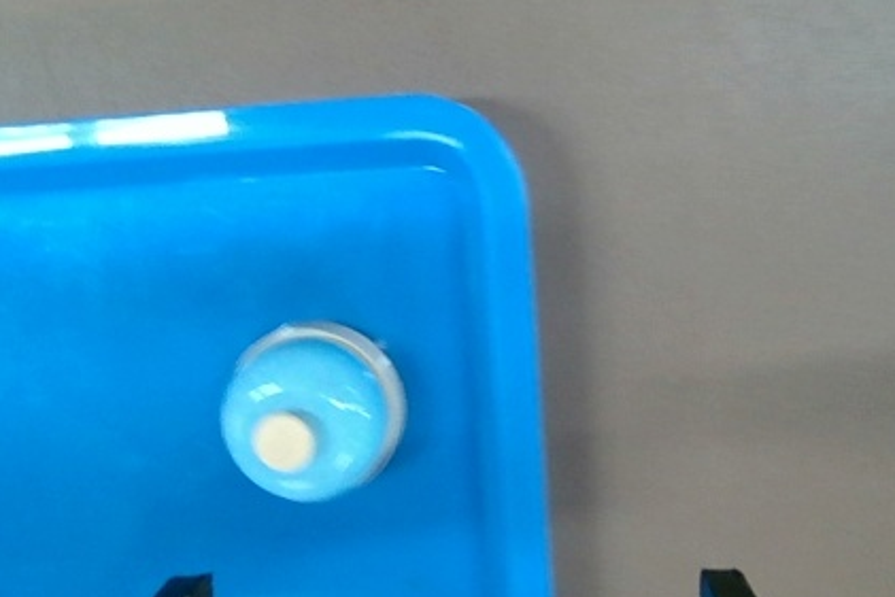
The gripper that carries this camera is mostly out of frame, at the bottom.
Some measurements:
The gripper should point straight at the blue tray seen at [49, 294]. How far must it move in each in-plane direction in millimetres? 166 left / 39 up
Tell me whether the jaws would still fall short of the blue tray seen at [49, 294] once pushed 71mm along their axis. yes
